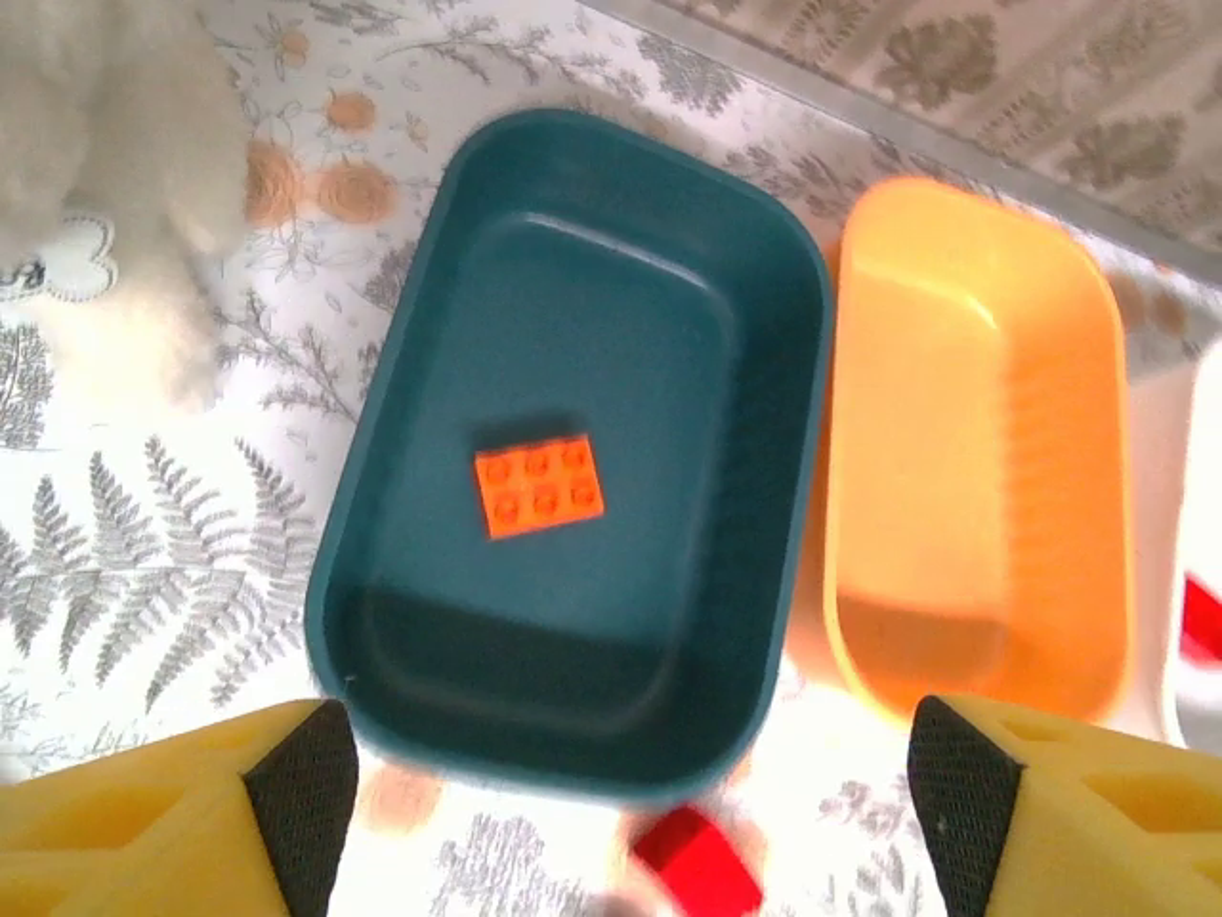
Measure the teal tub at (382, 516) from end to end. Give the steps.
Real size: about 24.6 cm
Edges: (496, 786), (687, 155)
Size in pixels = sqrt((687 - 496)^2 + (786 - 155)^2) = 659 px
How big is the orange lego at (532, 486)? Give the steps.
Real size: about 4.7 cm
Edges: (482, 497), (596, 474)
Size in pixels = sqrt((596 - 482)^2 + (497 - 474)^2) = 116 px
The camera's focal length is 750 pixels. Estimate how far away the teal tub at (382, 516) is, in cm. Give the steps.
Depth = focal length * real size / size in pixels = 750 * 24.6 / 659 = 28.0 cm
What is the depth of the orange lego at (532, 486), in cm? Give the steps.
Depth = focal length * real size / size in pixels = 750 * 4.7 / 116 = 30.4 cm
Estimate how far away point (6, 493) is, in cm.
26.0
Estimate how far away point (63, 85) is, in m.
0.16
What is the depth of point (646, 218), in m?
0.33
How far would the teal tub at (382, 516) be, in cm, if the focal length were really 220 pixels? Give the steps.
Depth = focal length * real size / size in pixels = 220 * 24.6 / 659 = 8.2 cm
